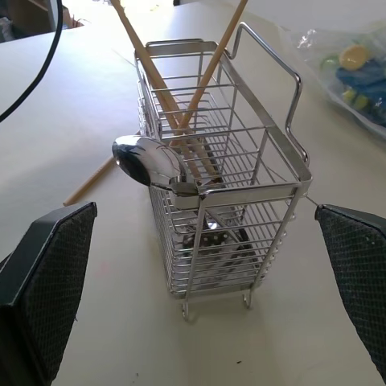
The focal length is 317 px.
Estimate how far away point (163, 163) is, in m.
0.171
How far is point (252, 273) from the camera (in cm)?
25.3
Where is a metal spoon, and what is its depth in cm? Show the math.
Pixel: (149, 161)
Endpoints: (147, 185), (167, 145)
Apparent size = √((167 − 147)² + (185 − 145)²) = 45 px
Physical size ≈ 2.5 cm
Depth = focal length × physical size / apparent size = 317 × 2.5 / 45 = 17.6 cm
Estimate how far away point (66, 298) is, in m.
0.076
